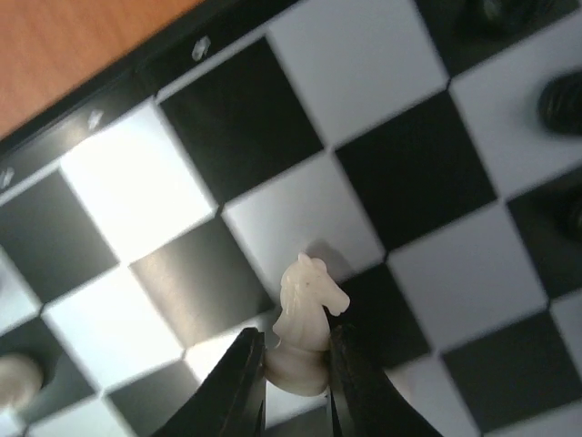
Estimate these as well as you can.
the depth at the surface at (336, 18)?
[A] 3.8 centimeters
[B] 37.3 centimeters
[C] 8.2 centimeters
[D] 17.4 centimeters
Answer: C
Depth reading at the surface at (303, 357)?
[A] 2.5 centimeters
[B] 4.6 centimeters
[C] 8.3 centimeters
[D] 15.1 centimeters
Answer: C
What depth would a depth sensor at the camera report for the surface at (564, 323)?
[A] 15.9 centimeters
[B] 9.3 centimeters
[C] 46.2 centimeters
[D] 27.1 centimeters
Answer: B
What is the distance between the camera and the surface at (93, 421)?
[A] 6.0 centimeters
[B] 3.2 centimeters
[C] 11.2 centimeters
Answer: C
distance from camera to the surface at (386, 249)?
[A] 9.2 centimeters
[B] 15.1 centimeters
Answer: A
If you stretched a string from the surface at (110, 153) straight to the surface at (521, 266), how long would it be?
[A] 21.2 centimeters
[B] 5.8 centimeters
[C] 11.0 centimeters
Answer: C
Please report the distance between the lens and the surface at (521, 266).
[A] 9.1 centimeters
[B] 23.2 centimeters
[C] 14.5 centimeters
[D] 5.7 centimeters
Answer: A
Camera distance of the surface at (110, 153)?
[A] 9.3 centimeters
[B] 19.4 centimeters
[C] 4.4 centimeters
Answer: A
